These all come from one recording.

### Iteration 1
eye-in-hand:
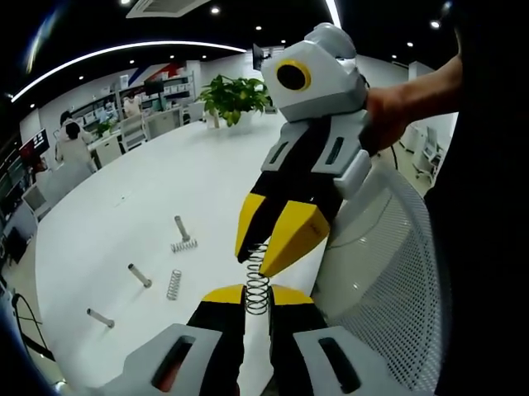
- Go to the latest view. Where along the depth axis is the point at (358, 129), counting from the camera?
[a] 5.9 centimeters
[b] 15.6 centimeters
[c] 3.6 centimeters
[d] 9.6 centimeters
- [d]

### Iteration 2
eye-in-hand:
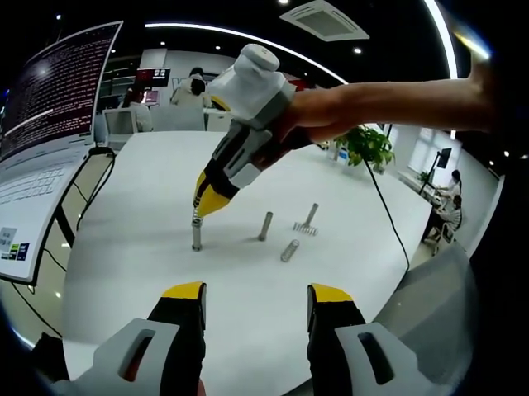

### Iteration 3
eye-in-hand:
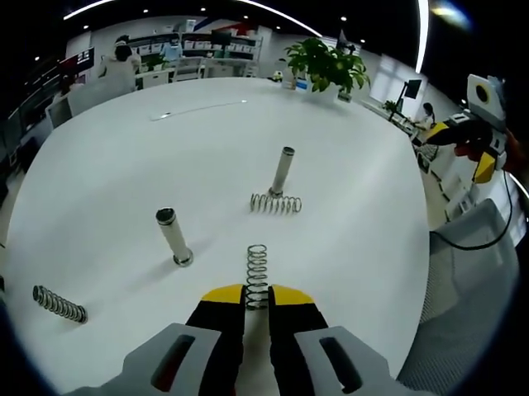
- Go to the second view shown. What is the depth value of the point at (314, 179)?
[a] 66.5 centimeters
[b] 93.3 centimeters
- [a]
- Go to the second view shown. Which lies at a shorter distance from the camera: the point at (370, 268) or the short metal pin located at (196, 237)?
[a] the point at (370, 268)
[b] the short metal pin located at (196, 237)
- [b]
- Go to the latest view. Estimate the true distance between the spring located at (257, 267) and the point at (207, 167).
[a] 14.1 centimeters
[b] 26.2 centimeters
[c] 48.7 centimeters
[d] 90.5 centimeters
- [a]
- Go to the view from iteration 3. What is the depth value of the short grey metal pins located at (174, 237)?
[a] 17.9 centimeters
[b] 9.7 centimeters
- [b]
